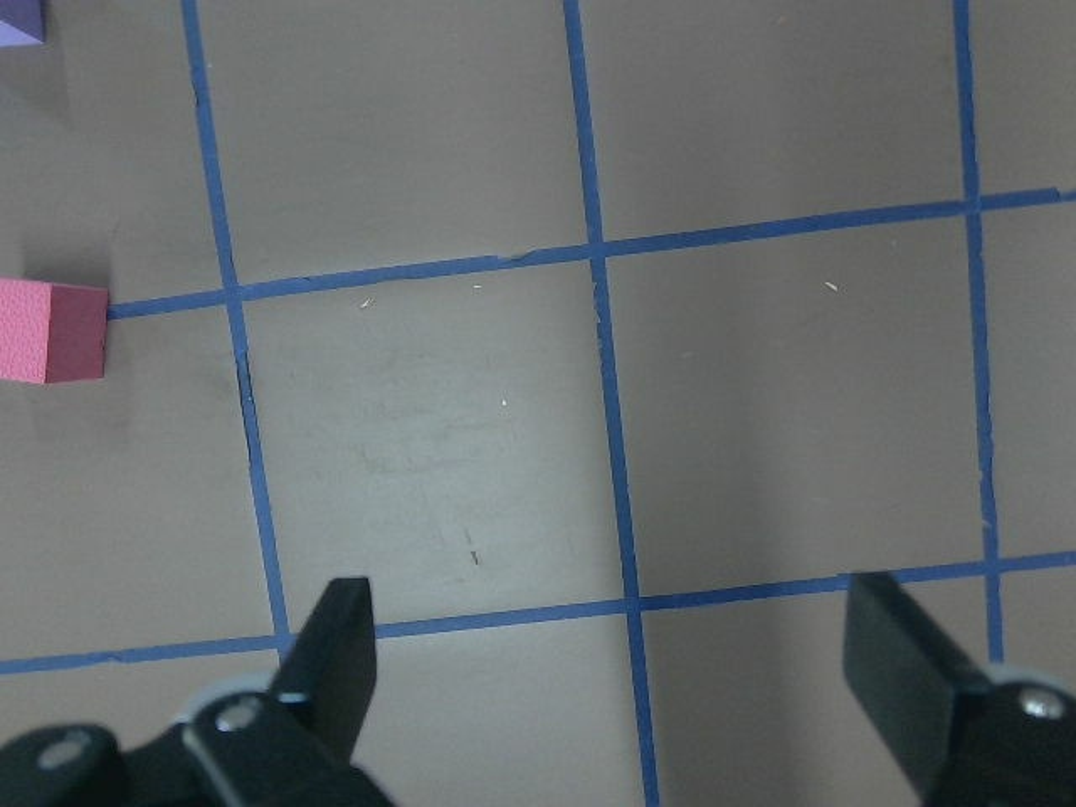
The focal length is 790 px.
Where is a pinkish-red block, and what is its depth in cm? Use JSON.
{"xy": [51, 333], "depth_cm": 46.3}
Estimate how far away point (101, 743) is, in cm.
9.4
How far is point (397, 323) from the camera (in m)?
0.52
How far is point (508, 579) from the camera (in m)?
0.54
